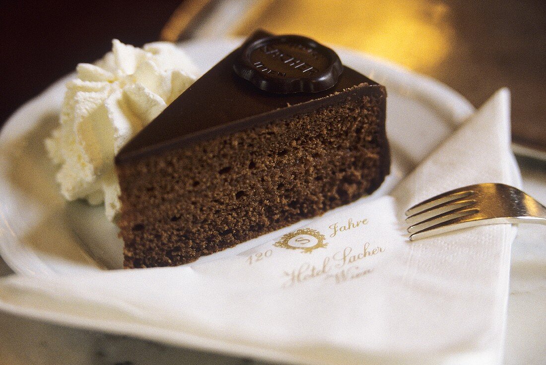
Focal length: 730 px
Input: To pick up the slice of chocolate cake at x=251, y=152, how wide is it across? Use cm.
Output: 6.2
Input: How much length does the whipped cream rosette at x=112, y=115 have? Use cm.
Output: 6.7
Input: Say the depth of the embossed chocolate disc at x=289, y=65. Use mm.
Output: 275
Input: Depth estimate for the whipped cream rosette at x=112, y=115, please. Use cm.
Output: 25.7
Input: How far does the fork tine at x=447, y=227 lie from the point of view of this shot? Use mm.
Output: 244
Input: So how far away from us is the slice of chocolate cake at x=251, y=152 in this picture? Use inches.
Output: 10.3
